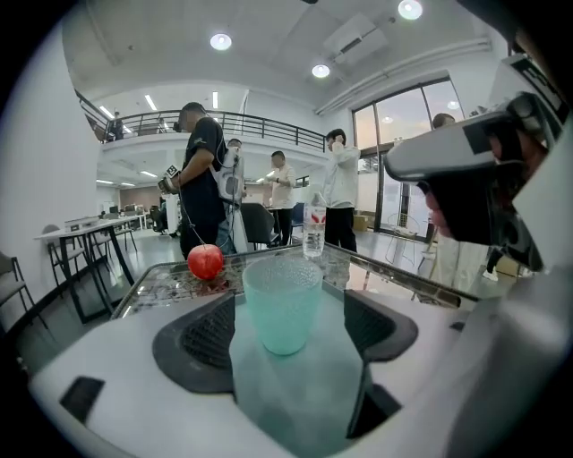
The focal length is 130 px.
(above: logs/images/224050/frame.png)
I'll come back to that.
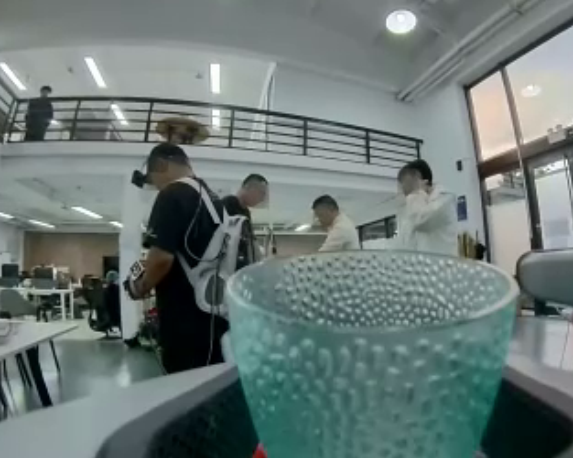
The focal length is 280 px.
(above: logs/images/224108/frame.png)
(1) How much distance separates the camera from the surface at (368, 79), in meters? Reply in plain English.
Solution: It's 5.13 m away.
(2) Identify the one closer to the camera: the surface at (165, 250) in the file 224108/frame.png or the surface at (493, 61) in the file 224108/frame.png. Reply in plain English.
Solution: The surface at (165, 250) in the file 224108/frame.png is in front.
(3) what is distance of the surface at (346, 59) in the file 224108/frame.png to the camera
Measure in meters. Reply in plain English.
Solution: Its depth is about 4.99 m.
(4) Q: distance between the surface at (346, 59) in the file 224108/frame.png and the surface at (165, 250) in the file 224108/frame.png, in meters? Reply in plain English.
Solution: Just about 5.51 m.
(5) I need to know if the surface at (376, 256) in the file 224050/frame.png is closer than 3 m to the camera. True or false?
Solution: True
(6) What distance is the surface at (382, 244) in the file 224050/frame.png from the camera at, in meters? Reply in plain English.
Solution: It's roughly 2.71 m from the lens.
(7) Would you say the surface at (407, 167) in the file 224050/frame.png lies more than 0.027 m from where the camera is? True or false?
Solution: True
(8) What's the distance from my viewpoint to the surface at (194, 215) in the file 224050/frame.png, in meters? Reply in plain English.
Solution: Approximately 0.72 m.
